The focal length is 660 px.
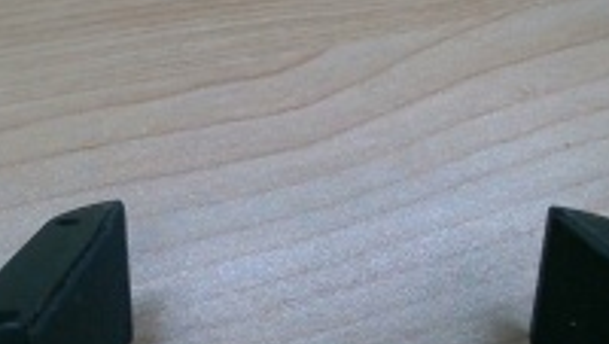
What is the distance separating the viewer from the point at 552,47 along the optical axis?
0.479ft

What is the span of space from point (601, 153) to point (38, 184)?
0.355ft

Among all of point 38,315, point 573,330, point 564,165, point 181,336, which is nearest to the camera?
point 38,315

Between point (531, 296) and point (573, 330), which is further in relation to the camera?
point (531, 296)

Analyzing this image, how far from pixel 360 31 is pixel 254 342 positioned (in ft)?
0.237

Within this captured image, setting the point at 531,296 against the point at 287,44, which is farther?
the point at 287,44

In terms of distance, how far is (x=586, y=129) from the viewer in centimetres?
13.5

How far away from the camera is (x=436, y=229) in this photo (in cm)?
12.1

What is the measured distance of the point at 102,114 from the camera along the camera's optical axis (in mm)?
131

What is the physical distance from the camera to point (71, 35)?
14.1 centimetres

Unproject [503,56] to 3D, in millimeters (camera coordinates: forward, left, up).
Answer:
(144, -42, 24)

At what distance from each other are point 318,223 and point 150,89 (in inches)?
1.77

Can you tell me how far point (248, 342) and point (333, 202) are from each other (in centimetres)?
3.1

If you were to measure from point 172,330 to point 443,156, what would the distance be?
6.1 cm

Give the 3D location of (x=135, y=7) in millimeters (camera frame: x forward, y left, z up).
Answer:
(146, 37, 36)

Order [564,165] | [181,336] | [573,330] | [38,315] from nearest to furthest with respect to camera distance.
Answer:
[38,315]
[573,330]
[181,336]
[564,165]

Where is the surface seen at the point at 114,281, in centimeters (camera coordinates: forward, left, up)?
(8.6, 2.5, -1.5)

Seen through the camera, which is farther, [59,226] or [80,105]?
[80,105]

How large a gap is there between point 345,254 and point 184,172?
0.034 m

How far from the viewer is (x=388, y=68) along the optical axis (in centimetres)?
14.0

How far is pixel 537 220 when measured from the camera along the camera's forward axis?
12.3cm

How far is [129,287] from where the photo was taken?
10.2 cm

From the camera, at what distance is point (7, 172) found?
122 mm
